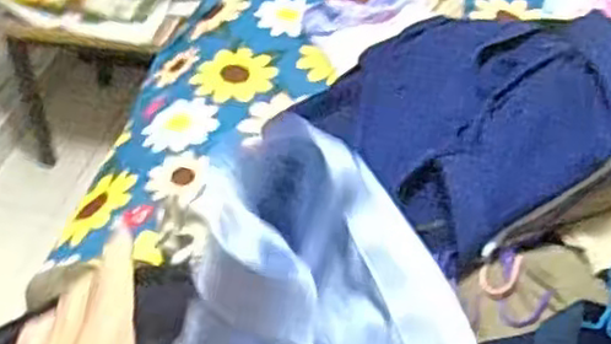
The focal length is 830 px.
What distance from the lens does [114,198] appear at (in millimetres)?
1342

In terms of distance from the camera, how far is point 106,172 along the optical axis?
55.48 inches

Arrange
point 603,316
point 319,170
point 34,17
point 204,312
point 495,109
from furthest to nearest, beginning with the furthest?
1. point 34,17
2. point 495,109
3. point 603,316
4. point 319,170
5. point 204,312

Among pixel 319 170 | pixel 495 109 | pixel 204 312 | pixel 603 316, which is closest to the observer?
pixel 204 312

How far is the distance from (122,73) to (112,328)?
77.14 inches

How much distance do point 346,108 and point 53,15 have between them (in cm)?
97.1

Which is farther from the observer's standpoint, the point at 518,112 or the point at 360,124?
the point at 360,124

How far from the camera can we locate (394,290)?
539 millimetres

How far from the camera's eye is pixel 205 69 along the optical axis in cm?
154.2

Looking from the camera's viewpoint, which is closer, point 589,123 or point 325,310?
point 325,310

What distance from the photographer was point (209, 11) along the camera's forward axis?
1733mm

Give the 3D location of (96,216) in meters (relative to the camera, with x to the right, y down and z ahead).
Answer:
(-0.320, 0.068, 1.323)

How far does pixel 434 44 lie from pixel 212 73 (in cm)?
49.4

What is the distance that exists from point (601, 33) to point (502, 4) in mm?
719

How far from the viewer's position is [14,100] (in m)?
2.15

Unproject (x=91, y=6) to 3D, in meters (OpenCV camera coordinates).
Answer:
(-0.468, -0.364, 1.864)

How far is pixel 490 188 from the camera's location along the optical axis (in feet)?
3.22

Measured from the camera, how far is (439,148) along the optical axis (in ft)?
3.41

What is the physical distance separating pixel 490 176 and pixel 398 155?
0.13m

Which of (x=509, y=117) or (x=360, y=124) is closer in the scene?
(x=509, y=117)

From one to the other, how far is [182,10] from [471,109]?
3.013ft

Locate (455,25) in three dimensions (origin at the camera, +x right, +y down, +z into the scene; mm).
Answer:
(224, -219, 1219)

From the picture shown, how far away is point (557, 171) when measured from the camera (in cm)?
93.8
